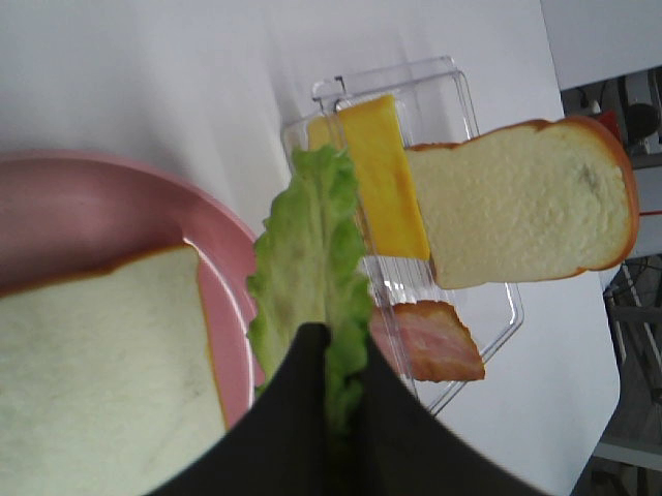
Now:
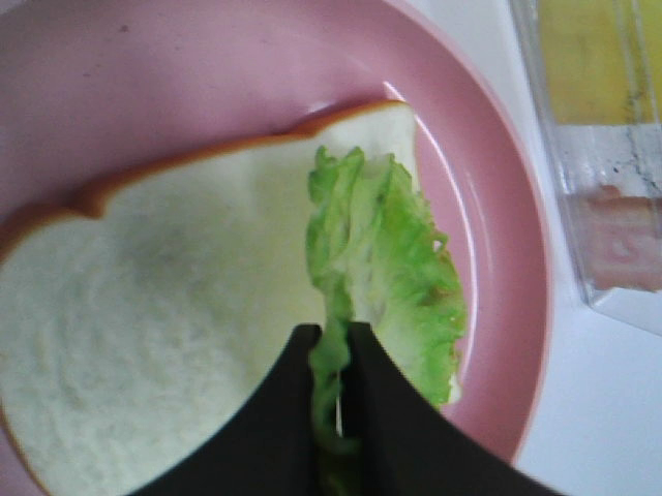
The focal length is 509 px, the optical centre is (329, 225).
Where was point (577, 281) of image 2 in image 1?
hidden
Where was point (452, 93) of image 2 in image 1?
[227, 238]
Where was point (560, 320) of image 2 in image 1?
hidden
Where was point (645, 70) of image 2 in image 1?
[363, 222]
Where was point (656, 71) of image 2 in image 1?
[368, 223]
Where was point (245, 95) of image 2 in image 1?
[61, 242]
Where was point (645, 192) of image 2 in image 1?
[377, 302]
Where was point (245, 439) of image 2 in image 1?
on the gripper
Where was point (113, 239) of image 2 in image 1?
out of view
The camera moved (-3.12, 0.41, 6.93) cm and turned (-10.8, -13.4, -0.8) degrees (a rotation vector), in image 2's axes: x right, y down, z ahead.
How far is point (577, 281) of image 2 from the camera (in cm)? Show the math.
In image 1: hidden, so can't triangulate
Depth ≈ 25.2 cm
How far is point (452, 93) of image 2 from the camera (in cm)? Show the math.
In image 1: (227, 238)
Lens distortion: small
With the camera's turn undone = (227, 238) rotated by (10.8, 13.4, 0.8) degrees = (348, 141)
Parallax in x = 348 − 452 = -104 px
Pixels from centre = 348 − 329 = 19 px
Depth = (focal length × move right − pixels from centre × move ahead) / parallax = (509 × (-3.12) − 19 × 6.93) / (-104) = (-1588.08 − 131.67) / (-104) = -1719.75 / (-104) = 16.5 cm
